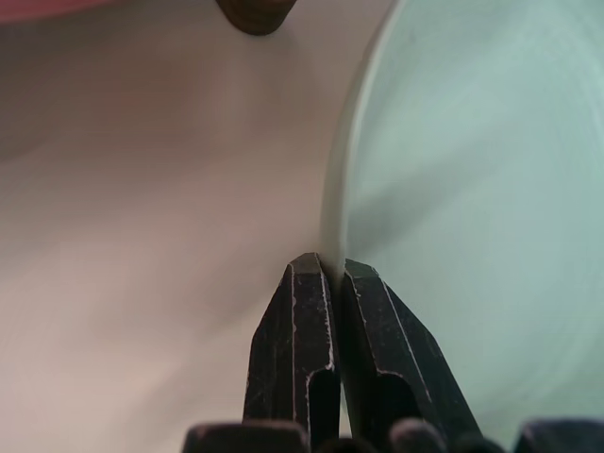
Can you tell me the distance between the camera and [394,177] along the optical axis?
11.7cm

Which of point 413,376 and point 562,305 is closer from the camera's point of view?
point 413,376

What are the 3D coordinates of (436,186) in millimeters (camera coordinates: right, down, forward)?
(49, -14, 127)

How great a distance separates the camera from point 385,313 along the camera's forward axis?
69 mm

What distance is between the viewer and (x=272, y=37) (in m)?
0.172

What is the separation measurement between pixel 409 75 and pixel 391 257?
0.056 meters

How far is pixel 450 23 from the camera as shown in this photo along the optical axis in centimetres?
11.0

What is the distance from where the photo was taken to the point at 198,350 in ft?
0.469

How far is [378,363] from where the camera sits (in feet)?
0.200

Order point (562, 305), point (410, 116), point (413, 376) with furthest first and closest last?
1. point (562, 305)
2. point (410, 116)
3. point (413, 376)

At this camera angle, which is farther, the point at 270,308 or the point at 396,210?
the point at 396,210

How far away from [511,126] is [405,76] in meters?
0.060

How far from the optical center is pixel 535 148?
148 mm

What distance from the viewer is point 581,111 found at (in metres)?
0.150

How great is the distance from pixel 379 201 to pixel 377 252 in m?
0.016

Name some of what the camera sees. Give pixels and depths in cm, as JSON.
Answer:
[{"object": "green plate", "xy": [473, 216], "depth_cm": 13.5}]

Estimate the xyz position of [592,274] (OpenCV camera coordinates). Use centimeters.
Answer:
(12.9, 2.1, 15.9)

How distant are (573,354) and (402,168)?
4.63 inches
